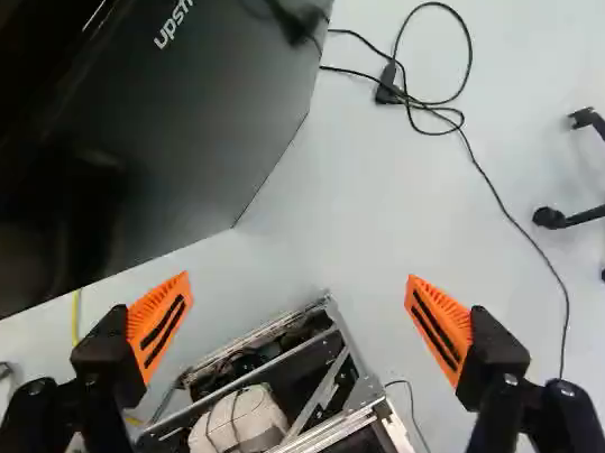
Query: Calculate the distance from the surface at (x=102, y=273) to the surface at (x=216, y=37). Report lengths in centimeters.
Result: approx. 22.7cm
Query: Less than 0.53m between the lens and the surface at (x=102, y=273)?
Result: yes
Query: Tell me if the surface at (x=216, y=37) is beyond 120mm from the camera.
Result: yes
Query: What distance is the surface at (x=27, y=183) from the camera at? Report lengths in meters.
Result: approx. 0.123m
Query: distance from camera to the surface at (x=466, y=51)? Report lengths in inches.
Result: approx. 35.2in
